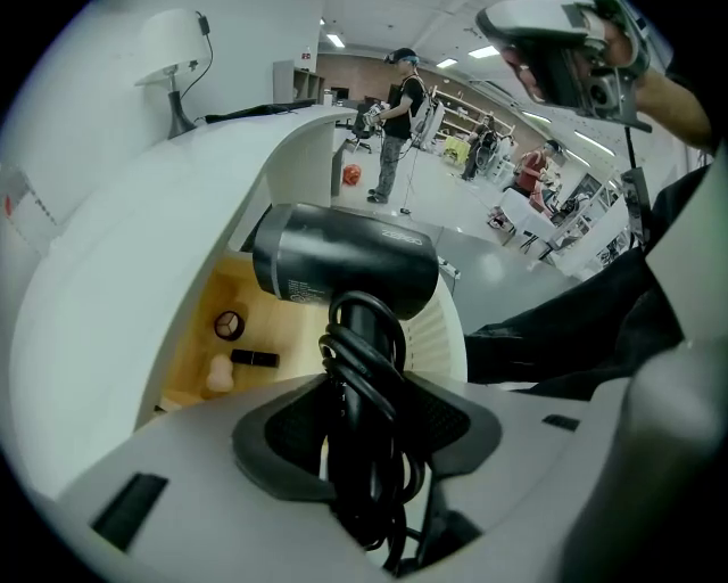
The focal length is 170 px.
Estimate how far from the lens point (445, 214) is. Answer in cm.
around 168.0 centimetres

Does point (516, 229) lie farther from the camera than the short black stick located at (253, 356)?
yep

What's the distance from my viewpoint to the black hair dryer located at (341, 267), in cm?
around 10.8 centimetres

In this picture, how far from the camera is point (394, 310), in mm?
around 119 millimetres

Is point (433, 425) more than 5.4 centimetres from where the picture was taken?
yep

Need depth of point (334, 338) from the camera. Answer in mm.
around 99 millimetres

